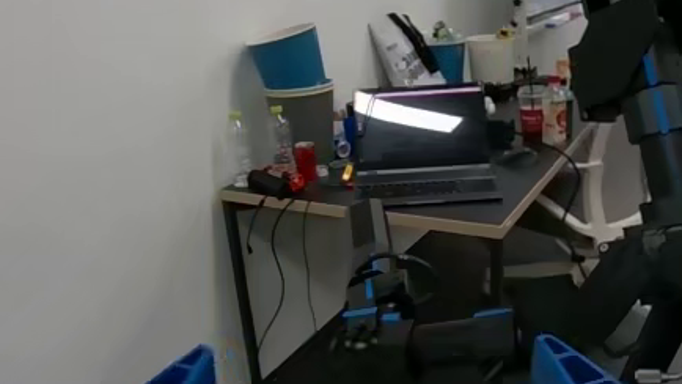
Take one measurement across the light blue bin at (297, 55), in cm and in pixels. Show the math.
Physical span ≈ 17.7 cm
Edge pixels: (256, 65), (319, 53)
Apparent span = √((319 − 256)² + (65 − 53)²) = 64 px
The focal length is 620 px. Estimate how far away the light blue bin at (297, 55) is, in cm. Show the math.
Distance = focal length × physical span / apparent span = 620 × 17.7 / 64 = 171.5 cm
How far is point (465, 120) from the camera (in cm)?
166.1
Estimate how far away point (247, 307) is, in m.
1.791
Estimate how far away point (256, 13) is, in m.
1.751
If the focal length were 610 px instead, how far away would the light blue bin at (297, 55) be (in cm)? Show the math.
Distance = focal length × physical span / apparent span = 610 × 17.7 / 64 = 168.7 cm
